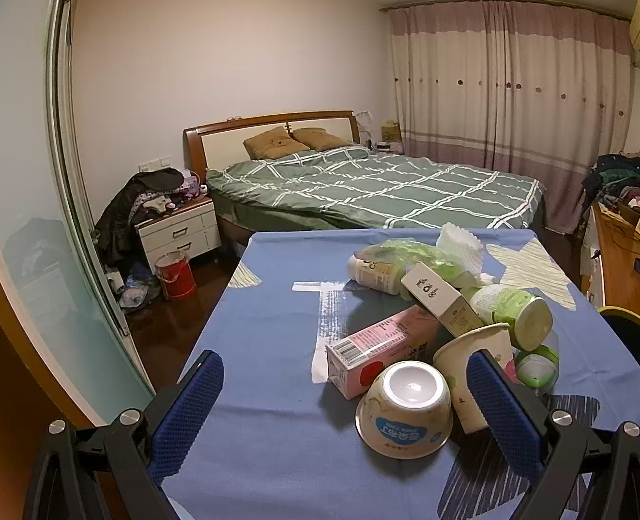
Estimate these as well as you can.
> Report the depth value at point (555, 65).
1.70 meters.
> Point (480, 506) and point (555, 65): distance?
3.34 meters.
> What's the length of the vector from point (381, 179) to point (280, 45)?
1.73 meters.
> Distance from point (131, 259) to point (244, 201)?
0.87 meters.
> Does point (244, 201) sit beyond the 2 meters mark from the camera?
Nope.
